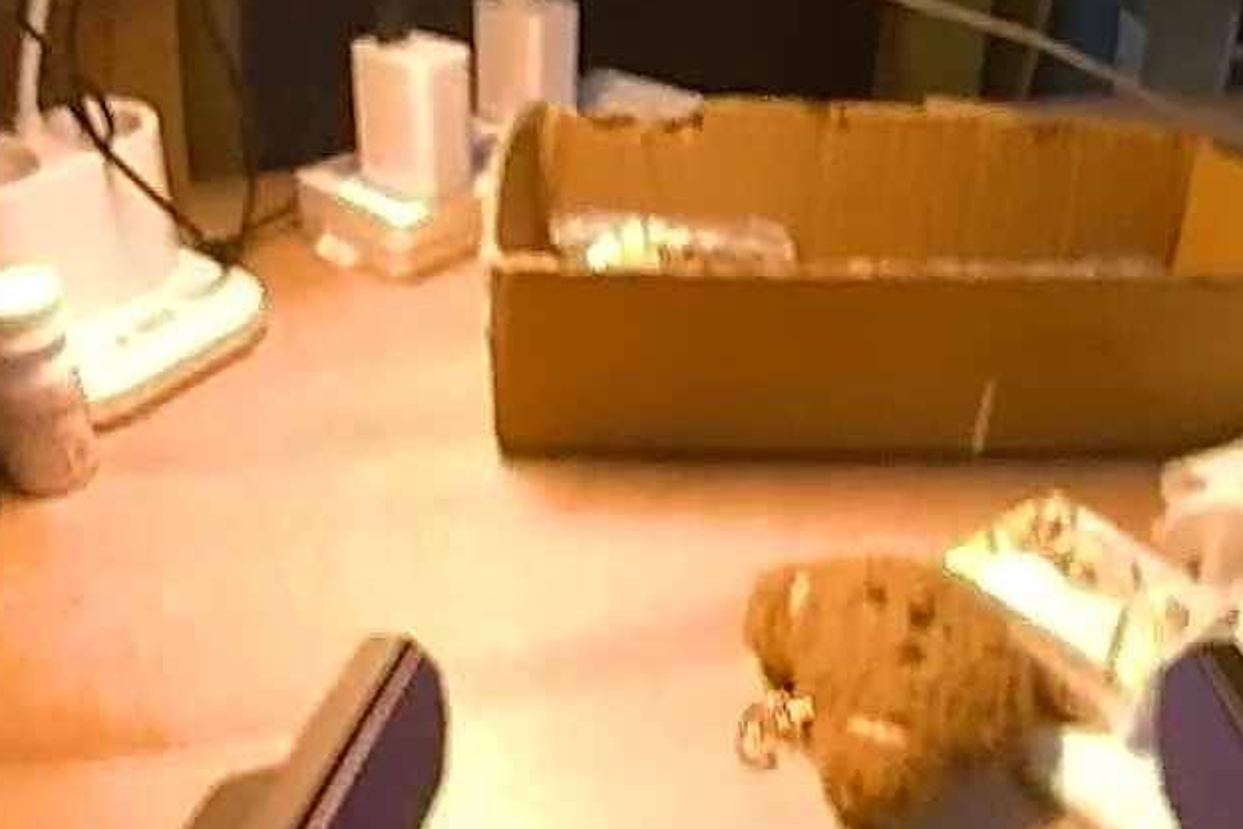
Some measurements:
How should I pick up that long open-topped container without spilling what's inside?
Keep it level and support it from both ends or underneath as you lift.

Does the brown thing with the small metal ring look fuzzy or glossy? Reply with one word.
Fuzzy

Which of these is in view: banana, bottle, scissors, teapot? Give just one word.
Bottle

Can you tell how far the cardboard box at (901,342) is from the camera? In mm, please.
345 mm

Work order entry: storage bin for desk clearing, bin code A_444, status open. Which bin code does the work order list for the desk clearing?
The work order lists bin code A_444.

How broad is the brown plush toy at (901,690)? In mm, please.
67 mm

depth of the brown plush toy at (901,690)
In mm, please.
253 mm

